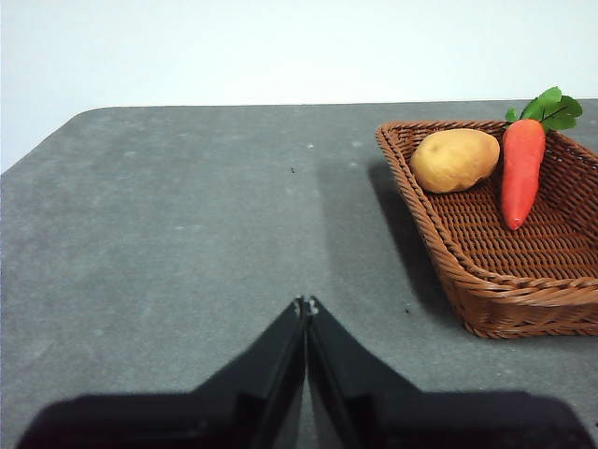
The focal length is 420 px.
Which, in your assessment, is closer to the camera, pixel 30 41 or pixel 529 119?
pixel 529 119

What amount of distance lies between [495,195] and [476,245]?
0.328ft

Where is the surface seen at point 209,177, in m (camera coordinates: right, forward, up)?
(-0.112, 0.495, 0.056)

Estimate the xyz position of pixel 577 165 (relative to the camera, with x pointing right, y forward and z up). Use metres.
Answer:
(0.257, 0.403, 0.057)

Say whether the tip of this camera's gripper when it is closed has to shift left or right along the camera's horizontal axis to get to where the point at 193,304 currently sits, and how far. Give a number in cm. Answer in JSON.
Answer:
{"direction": "left", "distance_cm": 8.2}

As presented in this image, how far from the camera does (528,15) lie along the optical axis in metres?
0.712

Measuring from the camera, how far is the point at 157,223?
0.405 m

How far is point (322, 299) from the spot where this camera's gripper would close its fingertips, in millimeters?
187

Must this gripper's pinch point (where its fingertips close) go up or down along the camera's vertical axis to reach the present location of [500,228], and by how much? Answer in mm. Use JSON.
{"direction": "up", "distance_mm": 24}

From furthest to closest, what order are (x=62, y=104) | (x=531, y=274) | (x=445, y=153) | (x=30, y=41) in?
(x=62, y=104)
(x=30, y=41)
(x=445, y=153)
(x=531, y=274)

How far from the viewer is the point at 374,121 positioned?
67.7 centimetres

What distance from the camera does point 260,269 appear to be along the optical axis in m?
0.346

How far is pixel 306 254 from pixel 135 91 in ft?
1.717

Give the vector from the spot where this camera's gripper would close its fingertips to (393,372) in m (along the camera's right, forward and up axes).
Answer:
(0.018, -0.047, -0.003)

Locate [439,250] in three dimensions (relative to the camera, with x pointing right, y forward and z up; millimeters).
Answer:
(83, 264, -16)

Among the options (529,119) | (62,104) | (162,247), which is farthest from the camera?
(62,104)

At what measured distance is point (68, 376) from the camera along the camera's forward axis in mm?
256

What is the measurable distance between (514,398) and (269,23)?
2.375 feet

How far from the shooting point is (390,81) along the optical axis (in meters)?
0.752

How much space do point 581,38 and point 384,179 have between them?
1.754ft

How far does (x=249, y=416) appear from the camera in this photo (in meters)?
0.061

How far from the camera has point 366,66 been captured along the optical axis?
73.4cm

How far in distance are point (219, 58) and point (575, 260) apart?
596 mm

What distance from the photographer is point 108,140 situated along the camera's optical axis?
59.4 centimetres

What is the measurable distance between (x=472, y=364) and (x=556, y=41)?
70.5 centimetres

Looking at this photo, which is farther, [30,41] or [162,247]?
[30,41]
